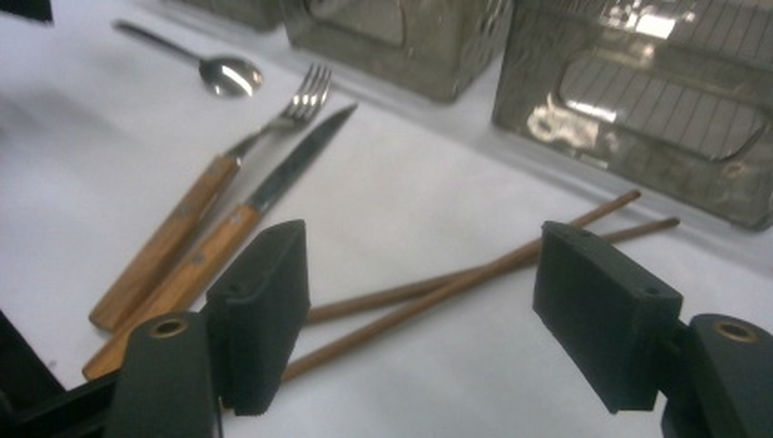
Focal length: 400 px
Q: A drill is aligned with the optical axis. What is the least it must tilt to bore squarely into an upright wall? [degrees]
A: 53°
